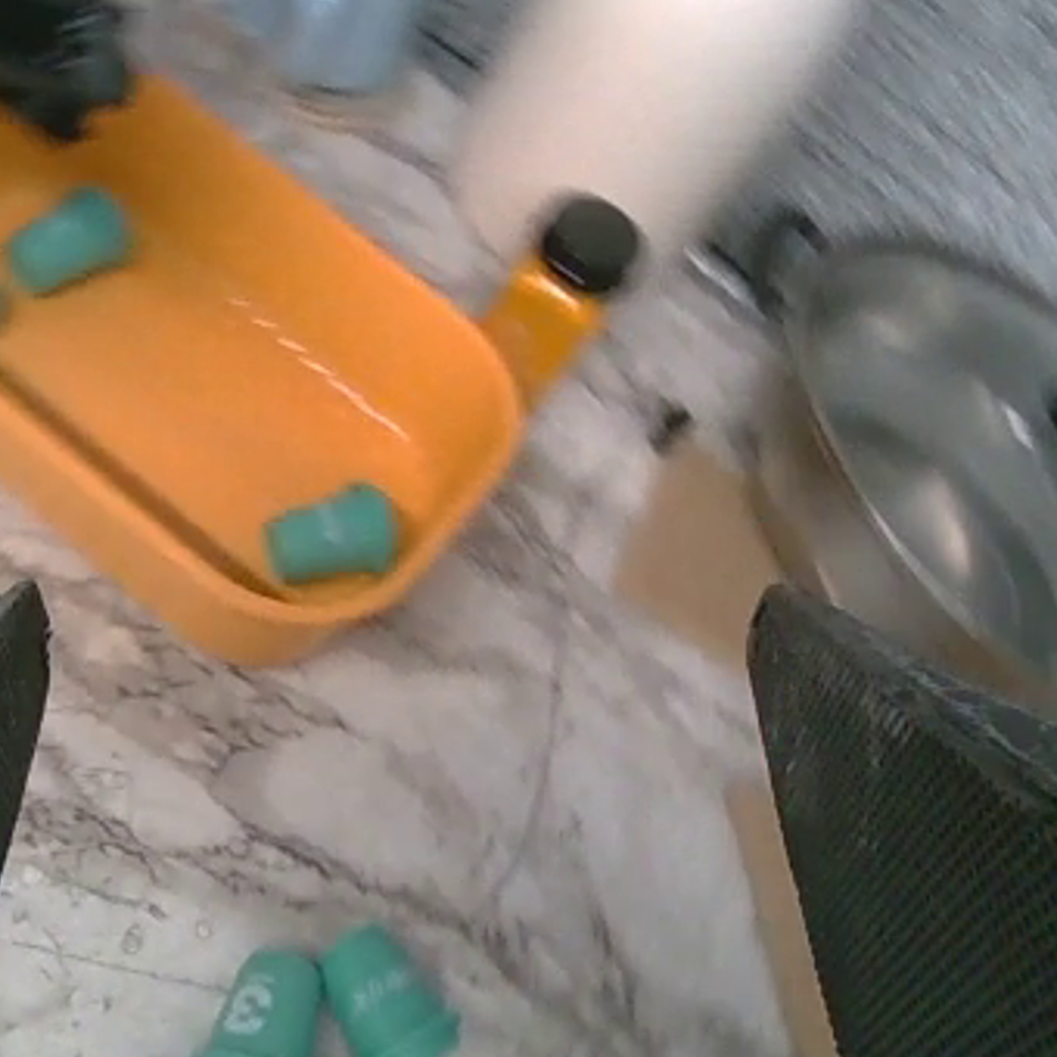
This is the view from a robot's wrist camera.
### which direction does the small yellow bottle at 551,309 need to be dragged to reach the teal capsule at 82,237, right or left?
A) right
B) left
B) left

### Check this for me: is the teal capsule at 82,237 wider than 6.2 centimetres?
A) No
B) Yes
A) No

